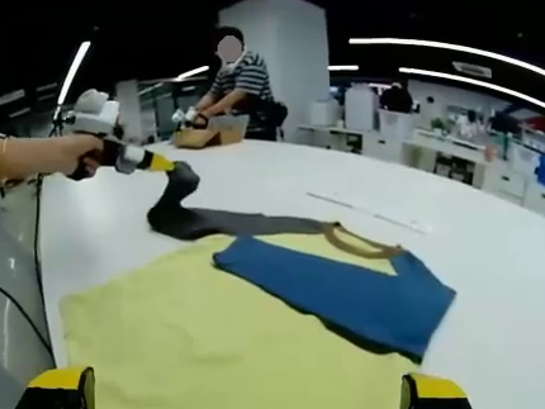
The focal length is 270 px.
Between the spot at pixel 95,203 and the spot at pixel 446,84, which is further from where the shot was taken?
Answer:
The spot at pixel 446,84.
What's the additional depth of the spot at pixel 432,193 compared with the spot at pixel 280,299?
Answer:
398 mm.
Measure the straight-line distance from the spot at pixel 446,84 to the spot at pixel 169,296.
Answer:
6725 mm.
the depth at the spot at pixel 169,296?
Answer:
284 mm.
